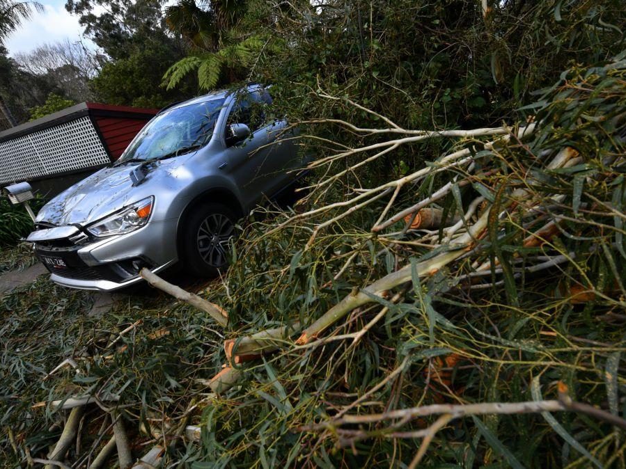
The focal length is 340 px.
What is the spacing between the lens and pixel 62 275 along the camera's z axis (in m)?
3.67

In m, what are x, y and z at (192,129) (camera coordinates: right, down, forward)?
(-1.44, -1.25, 4.10)

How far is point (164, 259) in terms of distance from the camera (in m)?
3.27

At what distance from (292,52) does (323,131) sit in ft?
2.49

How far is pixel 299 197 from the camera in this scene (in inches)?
204

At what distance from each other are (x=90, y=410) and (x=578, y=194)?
272 centimetres

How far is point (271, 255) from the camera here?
1.99 metres

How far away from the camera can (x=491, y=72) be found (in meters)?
2.41

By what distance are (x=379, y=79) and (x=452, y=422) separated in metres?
2.45

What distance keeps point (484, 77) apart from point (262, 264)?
2210mm

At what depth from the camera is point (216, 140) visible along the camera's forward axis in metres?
3.91

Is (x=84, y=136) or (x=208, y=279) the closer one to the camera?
(x=208, y=279)

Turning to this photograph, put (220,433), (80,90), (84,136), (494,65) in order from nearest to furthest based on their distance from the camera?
1. (220,433)
2. (494,65)
3. (84,136)
4. (80,90)

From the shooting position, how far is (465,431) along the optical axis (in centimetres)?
104

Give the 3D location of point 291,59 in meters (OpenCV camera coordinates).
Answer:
(-0.20, -1.64, 3.20)

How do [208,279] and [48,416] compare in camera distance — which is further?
[208,279]

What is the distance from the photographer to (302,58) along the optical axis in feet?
10.3

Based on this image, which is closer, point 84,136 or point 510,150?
point 510,150

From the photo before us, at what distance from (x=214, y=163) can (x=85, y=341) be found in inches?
81.7

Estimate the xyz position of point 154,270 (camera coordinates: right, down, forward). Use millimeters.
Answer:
(-1493, 338, 3229)

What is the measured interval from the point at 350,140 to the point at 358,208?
1642mm

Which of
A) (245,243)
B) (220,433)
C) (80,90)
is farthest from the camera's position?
(80,90)

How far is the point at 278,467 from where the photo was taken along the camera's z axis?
1246 millimetres
